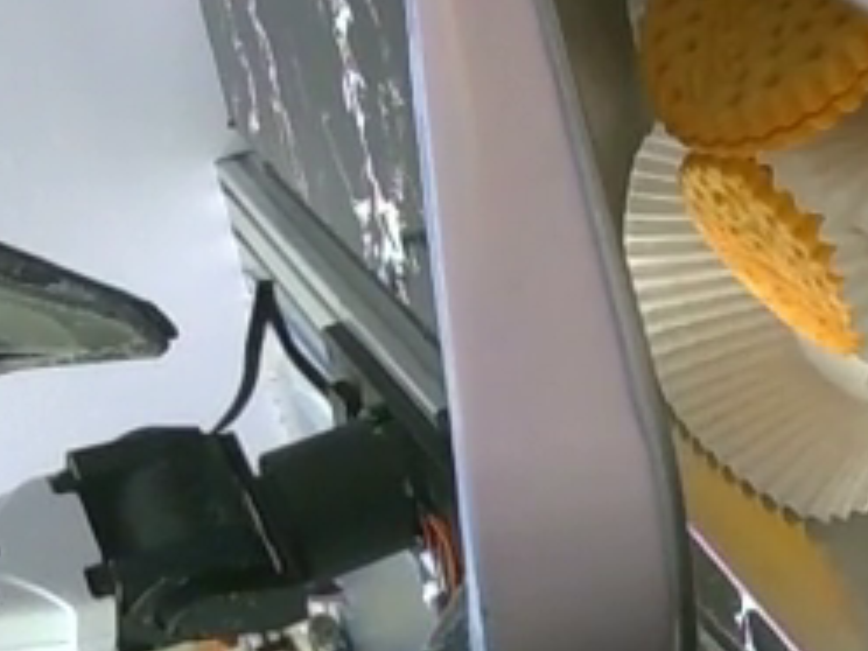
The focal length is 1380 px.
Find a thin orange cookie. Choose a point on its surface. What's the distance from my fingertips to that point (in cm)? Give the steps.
Where the fingertips would meet: pixel (589, 631), depth ≈ 14.9 cm
Thin orange cookie: pixel (743, 211), depth ≈ 23.9 cm
Ahead = object depth − fingertip depth = 23.9 − 14.9 = 9.0 cm
Right of the fingertips ≈ 2.6 cm
Down from the fingertips ≈ -6.1 cm
Distance = √(ahead² + right² + down²) = √(9.0² + 2.6² + (-6.1)²) = 11.2 cm
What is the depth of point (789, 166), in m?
0.215
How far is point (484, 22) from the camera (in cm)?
11.6
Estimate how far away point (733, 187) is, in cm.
23.4
